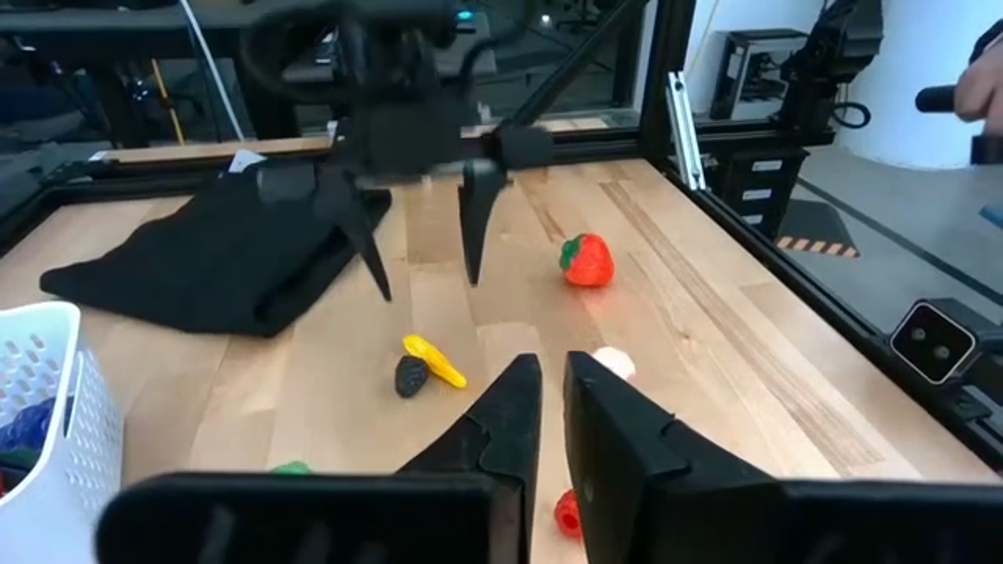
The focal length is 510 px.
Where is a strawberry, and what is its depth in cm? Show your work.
Pixel: (586, 259)
Edges: (560, 260), (611, 260)
Apparent size = 611 - 560 = 51 px
Actual size ≈ 4.4 cm
Depth = focal length · actual size / apparent size = 510 · 4.4 / 51 = 44.0 cm
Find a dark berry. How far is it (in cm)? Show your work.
Pixel: (412, 368)
Edges: (412, 356), (412, 397)
Apparent size = 397 - 356 = 41 px
Actual size ≈ 2.7 cm
Depth = focal length · actual size / apparent size = 510 · 2.7 / 41 = 33.6 cm
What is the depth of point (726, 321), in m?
0.41
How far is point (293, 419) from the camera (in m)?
0.33
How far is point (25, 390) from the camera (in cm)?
30.2
